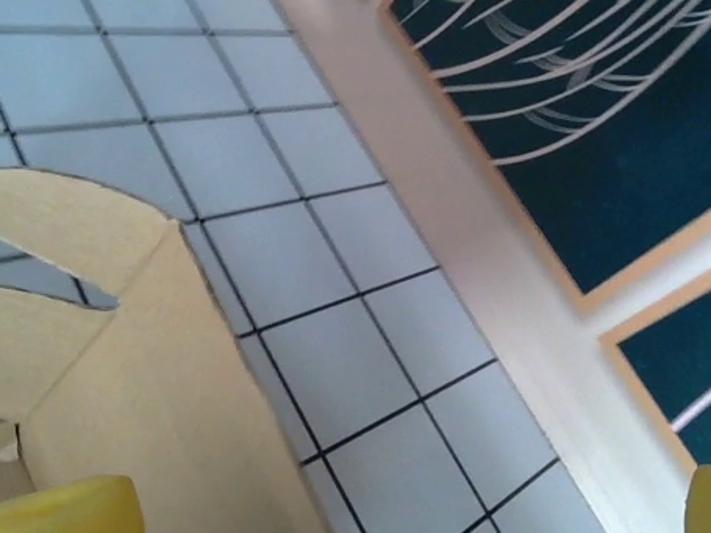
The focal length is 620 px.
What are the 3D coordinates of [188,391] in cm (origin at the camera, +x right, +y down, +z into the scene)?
(-4.1, 3.1, 15.3)

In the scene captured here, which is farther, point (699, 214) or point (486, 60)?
point (486, 60)

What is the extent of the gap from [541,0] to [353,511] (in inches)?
15.20

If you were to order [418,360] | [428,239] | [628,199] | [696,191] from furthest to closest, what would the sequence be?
[428,239] → [418,360] → [628,199] → [696,191]

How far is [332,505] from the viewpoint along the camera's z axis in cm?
41.1

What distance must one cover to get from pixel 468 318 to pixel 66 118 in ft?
1.20

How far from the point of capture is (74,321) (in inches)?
7.07

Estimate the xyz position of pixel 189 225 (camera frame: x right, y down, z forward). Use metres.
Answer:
(-0.125, -0.031, 0.480)

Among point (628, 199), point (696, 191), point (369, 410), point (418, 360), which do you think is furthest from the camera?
point (418, 360)

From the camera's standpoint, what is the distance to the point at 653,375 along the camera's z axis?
1.436 ft

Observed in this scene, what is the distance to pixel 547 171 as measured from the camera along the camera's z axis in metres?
0.47

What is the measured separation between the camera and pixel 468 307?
0.56m

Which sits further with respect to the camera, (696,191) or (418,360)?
(418,360)

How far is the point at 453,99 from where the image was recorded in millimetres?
524

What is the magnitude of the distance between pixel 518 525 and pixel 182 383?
1.291 ft

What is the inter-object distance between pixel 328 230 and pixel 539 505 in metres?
0.29

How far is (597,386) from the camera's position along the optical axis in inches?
18.76

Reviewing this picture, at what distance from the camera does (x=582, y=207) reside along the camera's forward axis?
0.45 meters

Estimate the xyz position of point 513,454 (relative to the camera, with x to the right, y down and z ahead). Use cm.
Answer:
(13.1, 15.5, 50.0)

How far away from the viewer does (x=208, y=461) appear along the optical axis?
154mm

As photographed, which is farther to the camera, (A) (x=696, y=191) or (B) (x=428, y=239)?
(B) (x=428, y=239)

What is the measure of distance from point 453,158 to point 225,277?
0.724ft

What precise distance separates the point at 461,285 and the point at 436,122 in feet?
0.48
